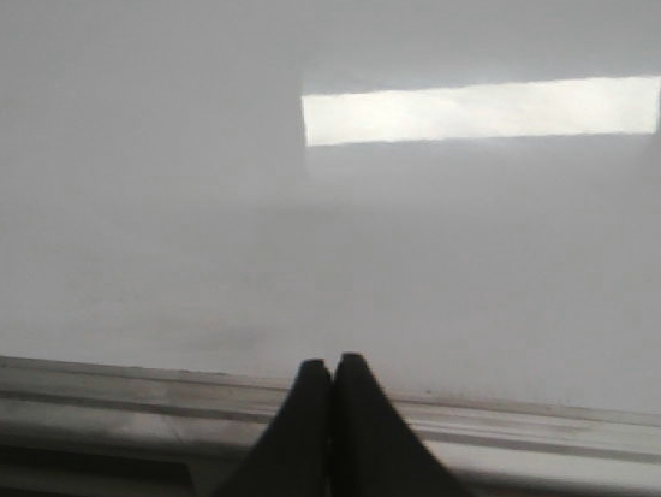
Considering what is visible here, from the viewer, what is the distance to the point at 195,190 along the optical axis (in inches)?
8.67

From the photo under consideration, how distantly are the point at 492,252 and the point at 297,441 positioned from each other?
0.463ft

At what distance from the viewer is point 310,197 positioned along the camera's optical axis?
215 millimetres

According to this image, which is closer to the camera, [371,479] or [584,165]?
[371,479]

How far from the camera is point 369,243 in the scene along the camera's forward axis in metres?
0.21

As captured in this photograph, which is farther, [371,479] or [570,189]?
[570,189]

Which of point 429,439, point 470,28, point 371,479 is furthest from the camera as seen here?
point 470,28

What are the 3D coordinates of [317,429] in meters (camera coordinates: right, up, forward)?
(-0.002, -0.027, 0.087)

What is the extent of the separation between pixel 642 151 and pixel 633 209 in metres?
0.02

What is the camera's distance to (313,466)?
3.06 inches

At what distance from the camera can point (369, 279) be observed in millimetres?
211

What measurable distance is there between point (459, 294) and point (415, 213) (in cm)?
3.3

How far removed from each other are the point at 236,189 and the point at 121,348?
0.07m

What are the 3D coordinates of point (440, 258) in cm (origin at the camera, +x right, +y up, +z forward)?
(3.9, -0.3, 20.9)

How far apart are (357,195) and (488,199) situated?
4.7 centimetres

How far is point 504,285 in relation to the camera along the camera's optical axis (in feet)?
0.68

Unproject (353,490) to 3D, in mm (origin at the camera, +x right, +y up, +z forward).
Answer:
(3, -32, 78)

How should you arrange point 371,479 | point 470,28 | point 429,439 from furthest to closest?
1. point 470,28
2. point 429,439
3. point 371,479

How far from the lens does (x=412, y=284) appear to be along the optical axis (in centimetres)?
20.9

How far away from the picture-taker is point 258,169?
8.58 inches

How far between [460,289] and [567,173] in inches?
2.19

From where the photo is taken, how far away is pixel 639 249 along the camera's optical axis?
0.20 m
